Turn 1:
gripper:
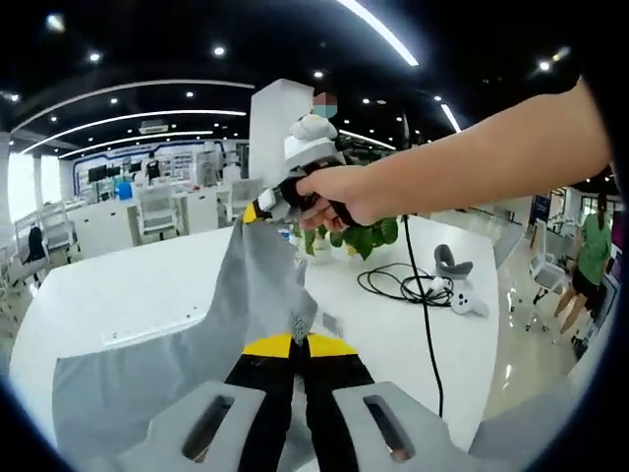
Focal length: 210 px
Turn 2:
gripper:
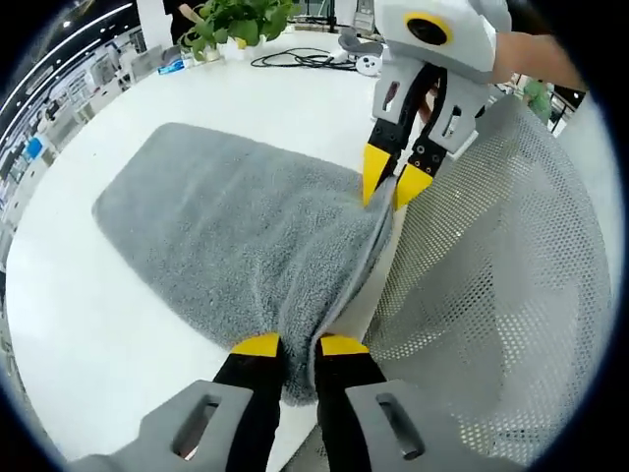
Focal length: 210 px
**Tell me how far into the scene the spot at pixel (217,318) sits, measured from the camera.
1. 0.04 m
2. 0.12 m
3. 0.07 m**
2. 0.12 m

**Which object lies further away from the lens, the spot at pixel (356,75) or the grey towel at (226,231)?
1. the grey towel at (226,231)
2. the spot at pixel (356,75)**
2. the spot at pixel (356,75)

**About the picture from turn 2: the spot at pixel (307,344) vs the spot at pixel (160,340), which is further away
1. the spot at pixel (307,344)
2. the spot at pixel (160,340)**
2. the spot at pixel (160,340)

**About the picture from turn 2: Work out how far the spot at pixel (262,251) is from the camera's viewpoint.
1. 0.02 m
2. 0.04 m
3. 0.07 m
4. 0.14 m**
4. 0.14 m

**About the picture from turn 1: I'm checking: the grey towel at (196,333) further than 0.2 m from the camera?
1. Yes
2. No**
1. Yes

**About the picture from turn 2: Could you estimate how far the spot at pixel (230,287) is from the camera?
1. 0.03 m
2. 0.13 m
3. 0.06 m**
2. 0.13 m

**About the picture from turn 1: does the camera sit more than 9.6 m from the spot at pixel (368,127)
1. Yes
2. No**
2. No

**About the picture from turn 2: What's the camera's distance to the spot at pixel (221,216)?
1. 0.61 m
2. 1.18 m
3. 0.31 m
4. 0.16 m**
4. 0.16 m

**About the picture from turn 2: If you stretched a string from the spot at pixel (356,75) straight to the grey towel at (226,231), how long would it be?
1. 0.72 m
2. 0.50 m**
2. 0.50 m

